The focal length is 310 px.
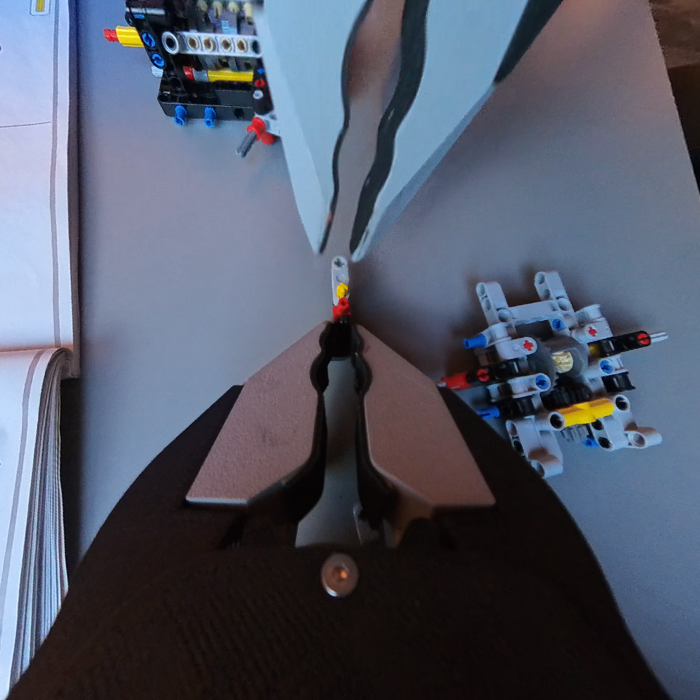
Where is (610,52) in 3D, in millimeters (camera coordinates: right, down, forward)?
(180, -206, 228)

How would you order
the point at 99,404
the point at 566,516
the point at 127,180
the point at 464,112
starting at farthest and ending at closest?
the point at 127,180 → the point at 99,404 → the point at 464,112 → the point at 566,516

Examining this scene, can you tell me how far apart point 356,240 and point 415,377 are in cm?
5.5

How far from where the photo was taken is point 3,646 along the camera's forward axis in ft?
0.329

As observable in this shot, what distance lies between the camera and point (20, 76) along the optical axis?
171 millimetres

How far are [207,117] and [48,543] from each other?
0.697ft

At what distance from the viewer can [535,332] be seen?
0.165m

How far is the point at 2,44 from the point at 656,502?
419mm

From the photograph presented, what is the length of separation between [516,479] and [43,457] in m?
0.162

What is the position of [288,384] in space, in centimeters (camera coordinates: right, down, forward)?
(-1.9, 1.1, 9.5)

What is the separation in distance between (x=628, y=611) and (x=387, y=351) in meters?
0.156

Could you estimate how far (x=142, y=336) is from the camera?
144 mm

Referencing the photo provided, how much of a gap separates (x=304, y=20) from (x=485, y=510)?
0.384ft

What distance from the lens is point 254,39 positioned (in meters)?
0.152

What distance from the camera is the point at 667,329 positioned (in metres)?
0.174

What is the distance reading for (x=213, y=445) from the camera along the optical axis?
0.246ft

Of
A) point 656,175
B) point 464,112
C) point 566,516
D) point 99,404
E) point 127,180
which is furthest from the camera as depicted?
point 656,175

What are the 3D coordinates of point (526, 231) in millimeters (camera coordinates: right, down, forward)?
(100, -67, 182)

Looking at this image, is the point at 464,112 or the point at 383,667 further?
the point at 464,112

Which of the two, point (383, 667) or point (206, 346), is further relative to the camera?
point (206, 346)

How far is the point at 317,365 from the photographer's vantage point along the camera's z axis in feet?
0.342

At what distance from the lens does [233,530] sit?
5.9cm

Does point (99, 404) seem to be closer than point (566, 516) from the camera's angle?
No
